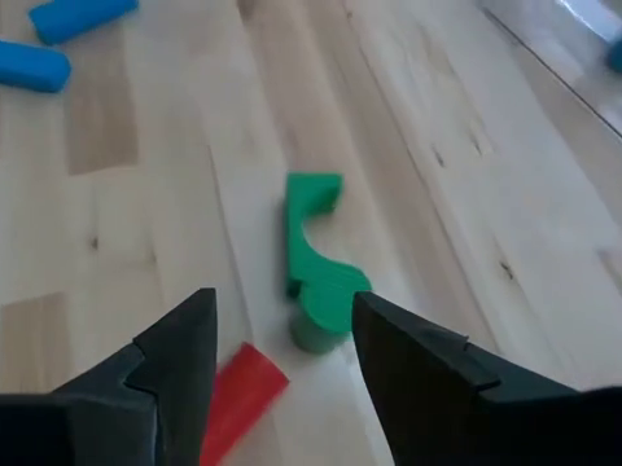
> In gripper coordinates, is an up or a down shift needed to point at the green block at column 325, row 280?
down
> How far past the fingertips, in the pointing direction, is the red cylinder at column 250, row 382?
2.2 in
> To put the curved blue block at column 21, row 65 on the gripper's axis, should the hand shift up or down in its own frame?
up
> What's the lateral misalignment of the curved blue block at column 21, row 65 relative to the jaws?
left by 6.4 in
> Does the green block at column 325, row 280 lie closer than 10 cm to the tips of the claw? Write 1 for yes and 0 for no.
1
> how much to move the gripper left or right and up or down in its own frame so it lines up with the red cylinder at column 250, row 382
left by 0.4 in and down by 2.8 in
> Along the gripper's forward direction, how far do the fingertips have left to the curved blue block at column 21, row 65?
7.9 in
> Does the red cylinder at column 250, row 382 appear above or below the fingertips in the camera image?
below
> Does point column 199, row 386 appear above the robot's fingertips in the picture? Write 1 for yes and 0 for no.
0
